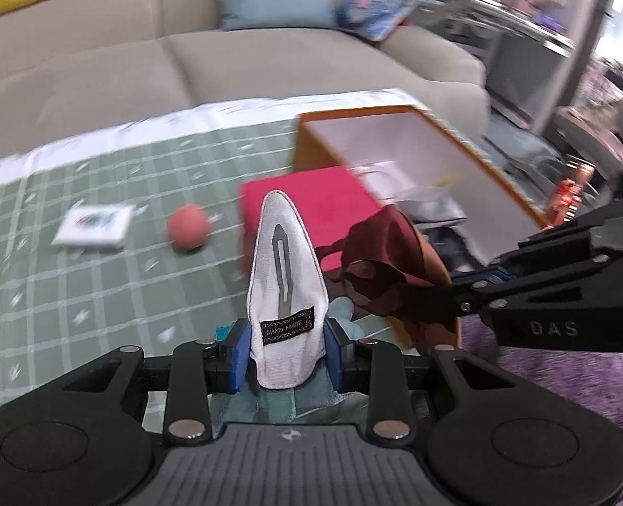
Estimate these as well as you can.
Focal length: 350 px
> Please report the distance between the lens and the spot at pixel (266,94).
about 69.2 centimeters
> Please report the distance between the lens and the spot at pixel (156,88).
about 65.5 centimeters
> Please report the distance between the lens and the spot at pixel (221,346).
about 10.3 centimeters
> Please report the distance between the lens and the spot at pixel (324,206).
about 30.2 centimeters
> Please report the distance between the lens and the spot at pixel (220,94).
about 67.2 centimeters
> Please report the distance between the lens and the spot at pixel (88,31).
about 81.1 centimeters
